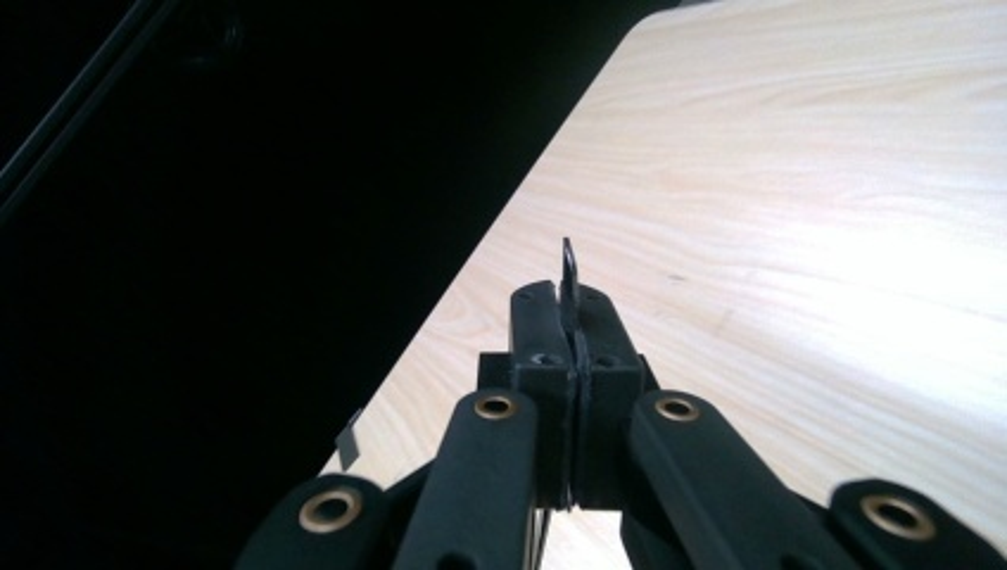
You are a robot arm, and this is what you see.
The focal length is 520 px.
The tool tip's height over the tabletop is 182 mm.
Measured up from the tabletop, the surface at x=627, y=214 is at 0 mm.
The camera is 256 mm above the tabletop.
